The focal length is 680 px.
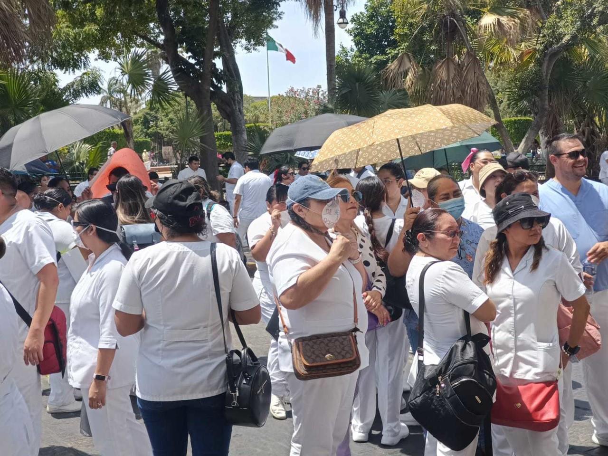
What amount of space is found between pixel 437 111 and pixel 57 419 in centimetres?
406

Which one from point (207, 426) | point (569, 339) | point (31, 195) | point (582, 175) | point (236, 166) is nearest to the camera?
point (207, 426)

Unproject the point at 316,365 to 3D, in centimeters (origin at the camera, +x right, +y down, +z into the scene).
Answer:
(6, 68, 334)

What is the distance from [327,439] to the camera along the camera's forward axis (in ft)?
11.6

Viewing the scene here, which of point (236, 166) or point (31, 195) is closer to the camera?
point (31, 195)

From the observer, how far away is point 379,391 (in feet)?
16.5

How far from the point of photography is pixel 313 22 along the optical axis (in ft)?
57.5

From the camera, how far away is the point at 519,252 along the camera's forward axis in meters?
3.76

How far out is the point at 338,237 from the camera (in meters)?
3.34

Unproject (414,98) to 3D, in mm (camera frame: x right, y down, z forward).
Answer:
(3214, -3750, 19656)

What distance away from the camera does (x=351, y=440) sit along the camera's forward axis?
5074 millimetres

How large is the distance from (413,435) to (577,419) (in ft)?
4.20

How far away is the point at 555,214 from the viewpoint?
4785mm

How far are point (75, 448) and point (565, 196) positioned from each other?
407 cm

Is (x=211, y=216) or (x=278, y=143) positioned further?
(x=278, y=143)

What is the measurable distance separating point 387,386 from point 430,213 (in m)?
1.79

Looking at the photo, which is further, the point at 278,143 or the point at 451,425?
the point at 278,143

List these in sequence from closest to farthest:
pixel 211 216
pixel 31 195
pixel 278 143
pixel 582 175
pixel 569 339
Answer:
1. pixel 569 339
2. pixel 582 175
3. pixel 211 216
4. pixel 31 195
5. pixel 278 143

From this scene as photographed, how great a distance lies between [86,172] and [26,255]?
41.9 ft

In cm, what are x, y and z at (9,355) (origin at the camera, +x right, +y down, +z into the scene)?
(-130, 56, 299)

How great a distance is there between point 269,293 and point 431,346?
8.55 feet

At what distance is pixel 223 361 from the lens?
10.7 ft

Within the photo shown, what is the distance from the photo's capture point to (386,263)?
4.86 m
